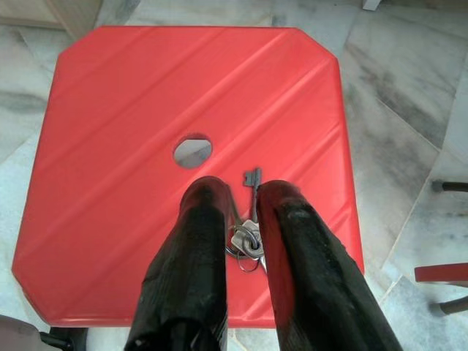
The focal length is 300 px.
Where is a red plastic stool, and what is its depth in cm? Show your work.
Pixel: (131, 110)
Endpoints: (29, 187), (348, 147)
Size in pixels = sqrt((348 - 29)^2 + (187 - 147)^2) = 321 px
Actual size ≈ 26.6 cm
Depth = focal length * actual size / size in pixels = 300 * 26.6 / 321 = 24.9 cm
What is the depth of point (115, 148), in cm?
24.8
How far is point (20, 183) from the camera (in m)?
0.704
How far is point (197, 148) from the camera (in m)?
0.248
